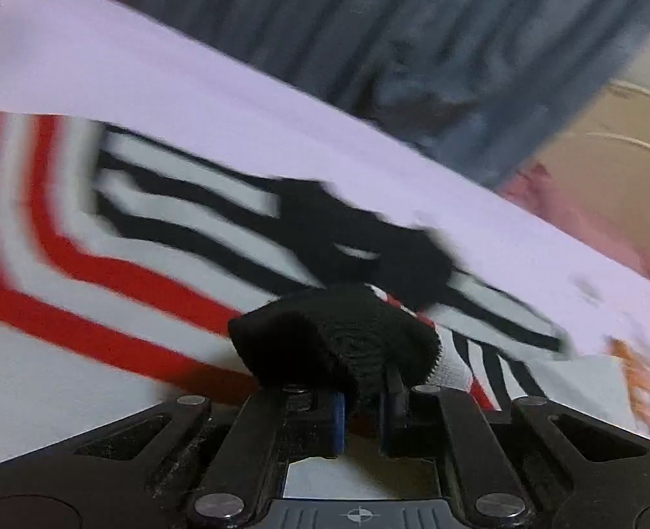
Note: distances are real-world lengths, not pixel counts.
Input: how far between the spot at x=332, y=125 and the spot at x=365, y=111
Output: 105.2 centimeters.
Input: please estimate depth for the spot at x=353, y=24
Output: 130.2 centimeters.
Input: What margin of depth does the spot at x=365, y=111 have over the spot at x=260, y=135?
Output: 106.9 centimeters.
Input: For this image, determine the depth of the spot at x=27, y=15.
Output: 32.3 centimeters.
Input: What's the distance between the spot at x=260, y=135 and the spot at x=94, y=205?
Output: 17.5 centimeters.
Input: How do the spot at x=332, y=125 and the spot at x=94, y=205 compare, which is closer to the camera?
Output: The spot at x=94, y=205.
